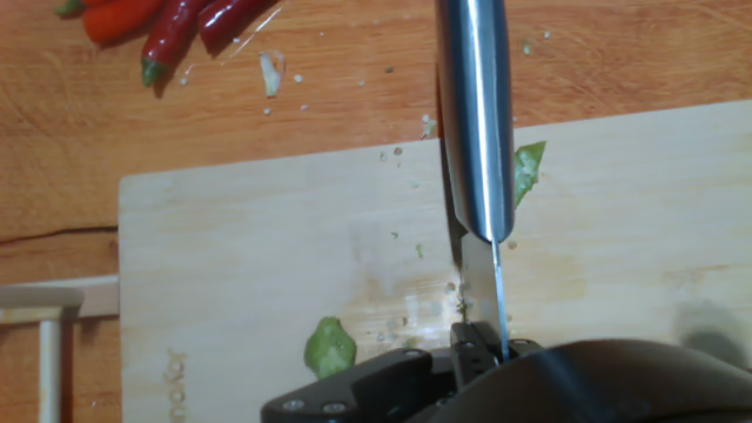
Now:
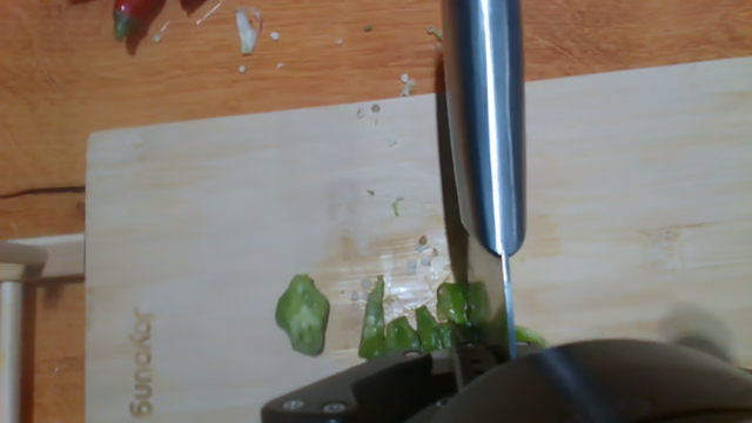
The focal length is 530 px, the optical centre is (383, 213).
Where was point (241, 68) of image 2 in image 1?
[266, 110]
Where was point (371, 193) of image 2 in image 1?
[395, 235]
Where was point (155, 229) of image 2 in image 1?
[186, 271]
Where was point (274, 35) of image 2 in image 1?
[297, 78]
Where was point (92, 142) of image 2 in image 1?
[123, 186]
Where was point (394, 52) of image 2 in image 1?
[415, 92]
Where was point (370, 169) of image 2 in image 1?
[394, 211]
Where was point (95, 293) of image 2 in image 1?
[130, 333]
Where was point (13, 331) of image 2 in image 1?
[51, 370]
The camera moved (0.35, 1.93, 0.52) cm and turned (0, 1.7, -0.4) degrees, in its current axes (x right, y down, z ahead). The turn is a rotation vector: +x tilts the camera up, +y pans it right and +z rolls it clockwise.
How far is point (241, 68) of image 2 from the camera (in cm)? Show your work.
Match in image 1: (266, 110)
Lens distortion: small
Corrected for the turn = (266, 110) rotated by (0, -1.7, 0.4) degrees = (250, 108)
Disparity in y = 108 - 68 = 40 px
Pixels from centre = 108 - 213 = -105 px
Depth = (focal length * move down - pixels from centre * move ahead) / disparity = (530 * 1.93 - (-105) * 0.52) / 40 = (1022.9 - (-54.6)) / 40 = 1077.5 / 40 = 26.9 cm
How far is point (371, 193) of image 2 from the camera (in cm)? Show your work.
Match in image 1: (395, 235)
Lens distortion: small
Corrected for the turn = (395, 235) rotated by (0, -1.7, 0.4) degrees = (379, 235)
Disparity in y = 235 - 193 = 42 px
Pixels from centre = 235 - 213 = 22 px
Depth = (focal length * move down - pixels from centre * move ahead) / disparity = (530 * 1.93 - 22 * 0.52) / 42 = (1022.9 - 11.44) / 42 = 1011.46 / 42 = 24.1 cm
